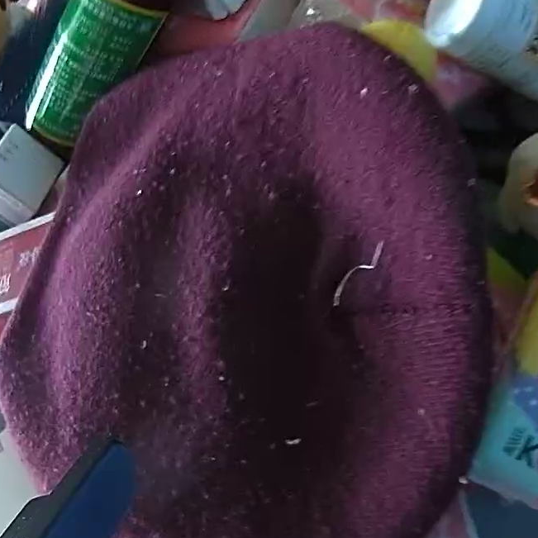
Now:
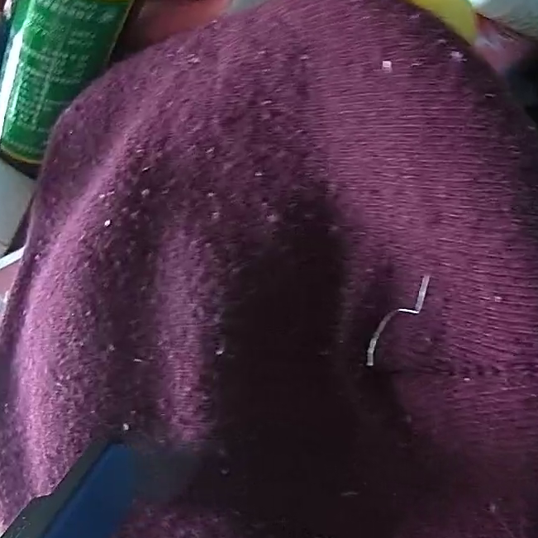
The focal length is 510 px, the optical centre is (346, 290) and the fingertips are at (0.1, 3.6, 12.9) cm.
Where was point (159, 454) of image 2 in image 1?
[170, 367]
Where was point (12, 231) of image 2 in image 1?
[40, 199]
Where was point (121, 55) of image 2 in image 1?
[151, 61]
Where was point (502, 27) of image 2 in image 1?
[463, 65]
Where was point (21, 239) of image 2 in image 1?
[49, 205]
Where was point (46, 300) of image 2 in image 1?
[80, 250]
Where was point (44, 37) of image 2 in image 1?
[88, 38]
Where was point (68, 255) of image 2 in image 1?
[102, 216]
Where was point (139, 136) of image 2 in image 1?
[169, 128]
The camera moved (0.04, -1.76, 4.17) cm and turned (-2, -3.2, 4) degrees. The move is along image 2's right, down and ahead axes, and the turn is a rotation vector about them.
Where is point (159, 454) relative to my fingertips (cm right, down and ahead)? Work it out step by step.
Same point in image 1: (170, 367)
Lens distortion: too large to triangulate
Depth by eye: about 11.3 cm
Right of the camera: about -4.5 cm
Down from the camera: about 4.0 cm
Offset = (right, down, depth) - fingertips = (-4.5, 4.0, 11.3) - (0.1, 3.6, 12.9) = (-4.6, 0.4, -1.6) cm
Is that point where the fingertips would close? maybe
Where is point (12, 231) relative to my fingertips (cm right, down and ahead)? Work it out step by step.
Same point in image 1: (40, 199)
Lens distortion: too large to triangulate
Depth by eye: about 18.6 cm
Right of the camera: about -14.5 cm
Down from the camera: about -2.5 cm
Offset = (right, down, depth) - fingertips = (-14.5, -2.5, 18.6) - (0.1, 3.6, 12.9) = (-14.6, -6.1, 5.7) cm
Is that point where the fingertips would close? no
